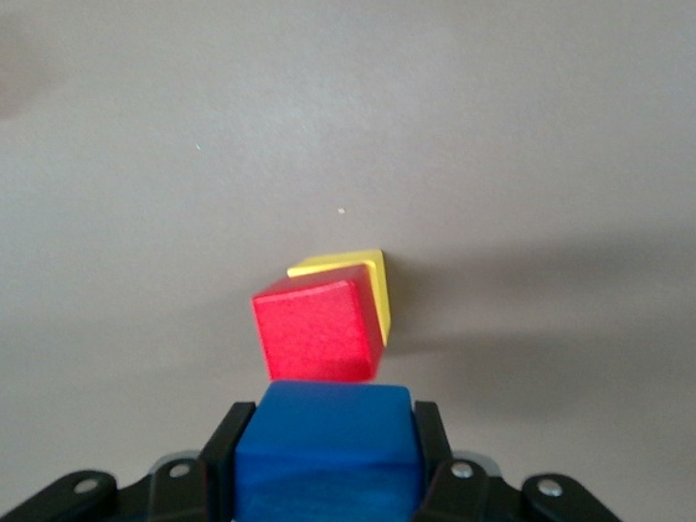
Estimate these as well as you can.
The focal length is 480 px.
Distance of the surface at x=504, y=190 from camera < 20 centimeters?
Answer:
No
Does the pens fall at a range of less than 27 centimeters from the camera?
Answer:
I'd need a view that shows the pens, and this one doesn't.
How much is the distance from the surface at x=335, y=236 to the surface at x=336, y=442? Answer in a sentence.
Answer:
The segment joining the surface at x=335, y=236 and the surface at x=336, y=442 has a length of 18.6 centimeters.
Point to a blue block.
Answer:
x=325, y=464
